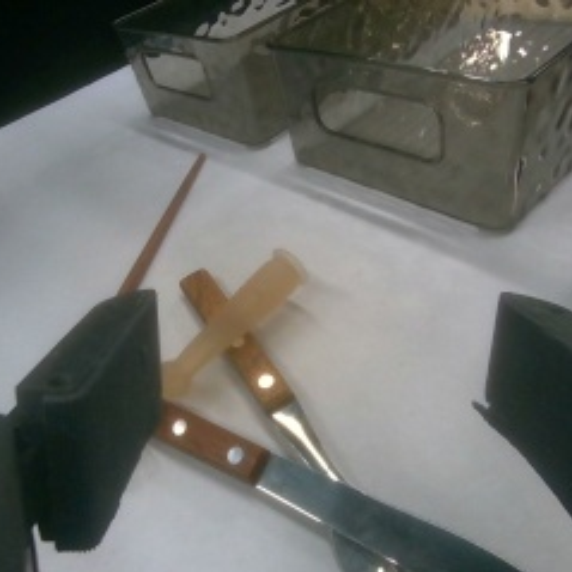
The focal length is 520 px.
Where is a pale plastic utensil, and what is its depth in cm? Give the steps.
Pixel: (240, 321)
Opposite edges: (215, 311), (242, 339)
Size in pixels = √((242 - 215)² + (339 - 311)²) = 39 px
True size ≈ 1.7 cm
Distance = focal length × true size / size in pixels = 520 × 1.7 / 39 = 22.7 cm
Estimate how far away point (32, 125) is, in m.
0.497
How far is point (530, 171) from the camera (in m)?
0.235
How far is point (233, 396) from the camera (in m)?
0.216
